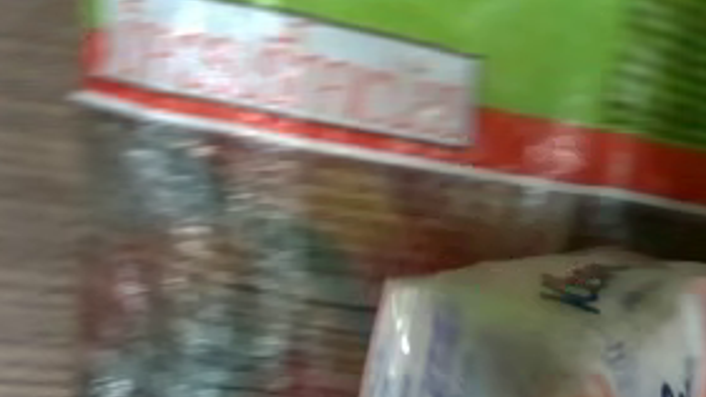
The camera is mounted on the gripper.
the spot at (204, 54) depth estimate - 0.104 m
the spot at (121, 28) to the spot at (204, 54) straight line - 0.011 m
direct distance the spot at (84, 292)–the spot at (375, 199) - 0.043 m
